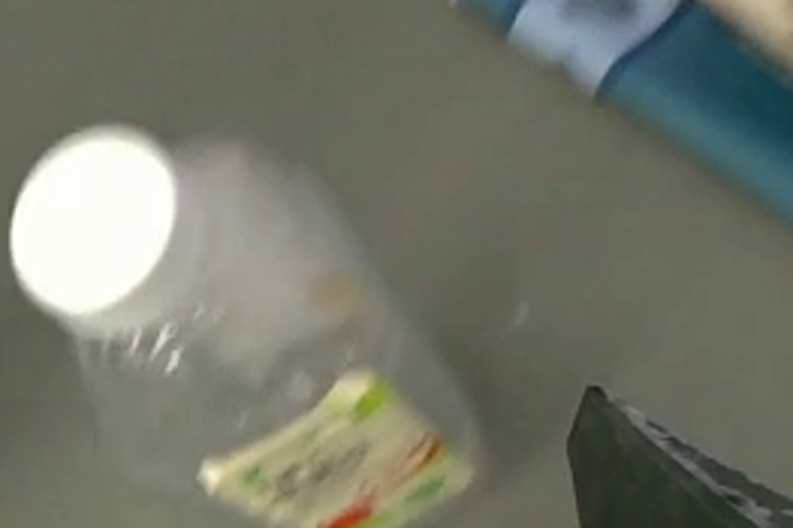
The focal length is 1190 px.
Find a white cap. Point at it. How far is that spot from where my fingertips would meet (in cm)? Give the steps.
Where the fingertips would meet: at (244, 424), depth: about 14.9 cm
White cap: at (97, 236), depth: about 24.5 cm
Ahead = object depth - fingertip depth = 24.5 - 14.9 = 9.6 cm
Right of the fingertips: about -3.3 cm
Down from the fingertips: about -2.6 cm
Distance = sqrt(ahead^2 + right^2 + down^2) = sqrt(9.6^2 + (-3.3)^2 + (-2.6)^2) = 10.5 cm
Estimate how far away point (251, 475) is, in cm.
29.9
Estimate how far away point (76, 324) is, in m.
0.25
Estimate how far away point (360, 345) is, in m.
0.29
